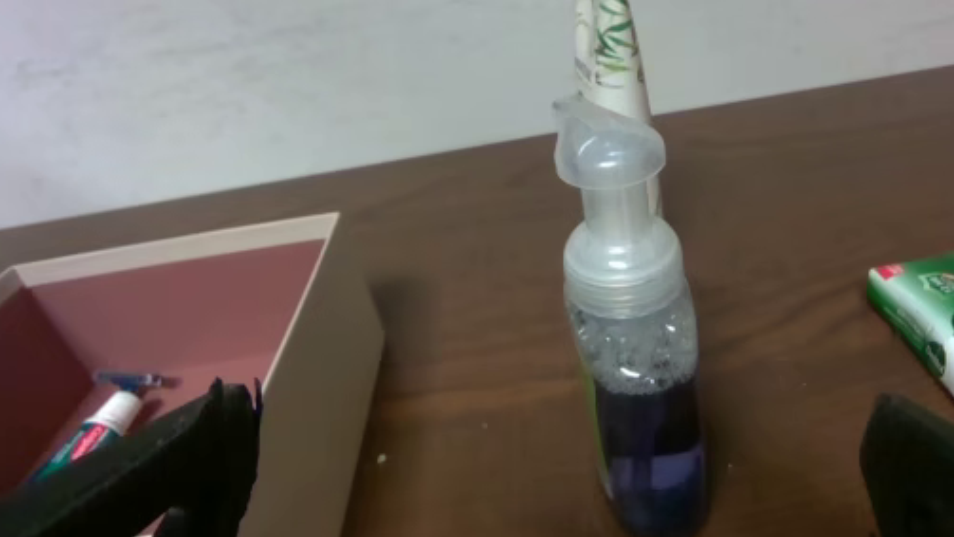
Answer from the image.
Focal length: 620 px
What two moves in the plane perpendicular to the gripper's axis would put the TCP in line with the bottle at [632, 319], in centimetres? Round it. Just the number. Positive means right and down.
+2, +4
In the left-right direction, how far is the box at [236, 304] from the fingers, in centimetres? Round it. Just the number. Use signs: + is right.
-19
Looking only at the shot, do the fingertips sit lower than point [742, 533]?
no
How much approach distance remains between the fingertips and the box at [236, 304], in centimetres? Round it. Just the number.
22
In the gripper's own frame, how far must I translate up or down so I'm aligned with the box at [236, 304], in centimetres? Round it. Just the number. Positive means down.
+12
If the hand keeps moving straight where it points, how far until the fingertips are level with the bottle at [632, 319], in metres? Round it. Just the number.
0.09
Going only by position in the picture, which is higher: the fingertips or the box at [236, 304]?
the box at [236, 304]
